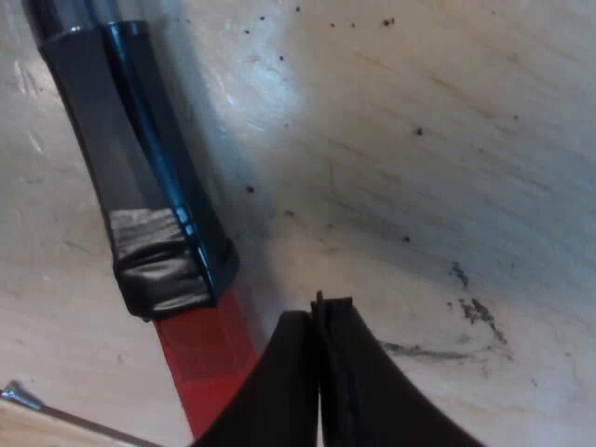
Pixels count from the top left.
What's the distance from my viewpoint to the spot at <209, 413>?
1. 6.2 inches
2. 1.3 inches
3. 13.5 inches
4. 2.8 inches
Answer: 1
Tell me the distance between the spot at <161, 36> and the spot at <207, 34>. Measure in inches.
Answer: 0.5 inches
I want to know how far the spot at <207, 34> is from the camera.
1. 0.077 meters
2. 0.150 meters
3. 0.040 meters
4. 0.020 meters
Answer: 2
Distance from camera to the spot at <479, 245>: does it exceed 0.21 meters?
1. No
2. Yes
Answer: 1
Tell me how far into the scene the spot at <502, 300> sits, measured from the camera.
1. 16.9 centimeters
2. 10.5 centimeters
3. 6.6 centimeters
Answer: 1
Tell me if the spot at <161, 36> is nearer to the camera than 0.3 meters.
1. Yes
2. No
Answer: 1
